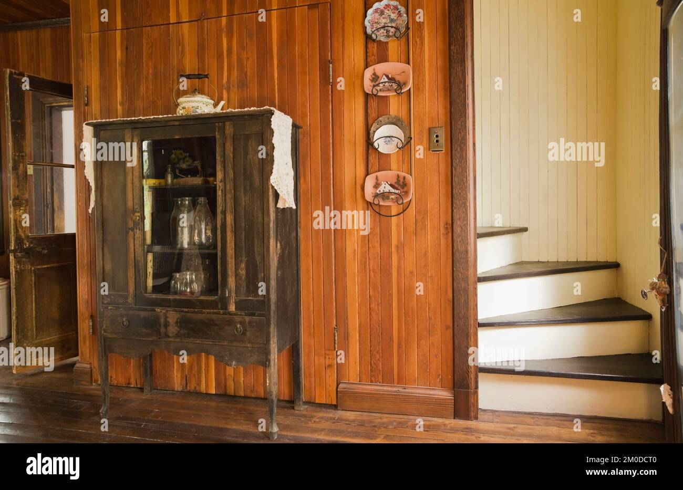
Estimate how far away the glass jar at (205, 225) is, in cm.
241.0
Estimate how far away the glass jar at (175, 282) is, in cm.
244.1
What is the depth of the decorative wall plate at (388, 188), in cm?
251.0
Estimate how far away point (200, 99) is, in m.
2.520
